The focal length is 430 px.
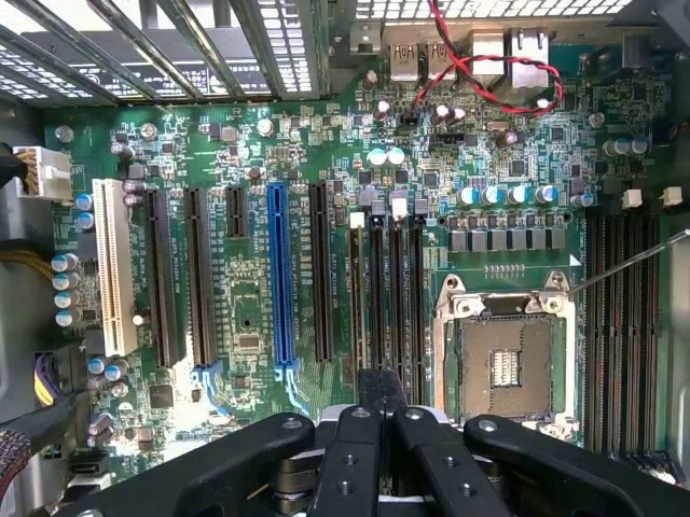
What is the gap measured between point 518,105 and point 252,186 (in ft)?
0.468

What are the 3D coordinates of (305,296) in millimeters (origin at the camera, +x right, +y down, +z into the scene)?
(-20, 17, 223)

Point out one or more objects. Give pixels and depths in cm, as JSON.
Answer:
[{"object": "CPU socket", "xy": [505, 361], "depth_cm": 22.6}]

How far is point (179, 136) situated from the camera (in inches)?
8.46

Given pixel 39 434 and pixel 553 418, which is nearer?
pixel 39 434

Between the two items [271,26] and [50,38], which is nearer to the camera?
[271,26]

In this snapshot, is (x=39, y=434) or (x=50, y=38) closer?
(x=39, y=434)

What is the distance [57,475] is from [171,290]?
0.111 m

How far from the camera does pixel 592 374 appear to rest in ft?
0.743

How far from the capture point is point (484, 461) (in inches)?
3.86

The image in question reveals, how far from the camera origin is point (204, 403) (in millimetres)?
226

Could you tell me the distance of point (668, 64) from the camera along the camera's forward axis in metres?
0.220

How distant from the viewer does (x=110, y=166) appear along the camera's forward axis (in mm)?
214

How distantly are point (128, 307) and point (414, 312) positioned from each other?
0.478 ft

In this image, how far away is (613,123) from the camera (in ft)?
0.726

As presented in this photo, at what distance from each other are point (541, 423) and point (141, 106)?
26.9 cm

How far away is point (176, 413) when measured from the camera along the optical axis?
22.5 cm

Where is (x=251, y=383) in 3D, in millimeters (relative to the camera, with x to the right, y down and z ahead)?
(-49, 64, 225)
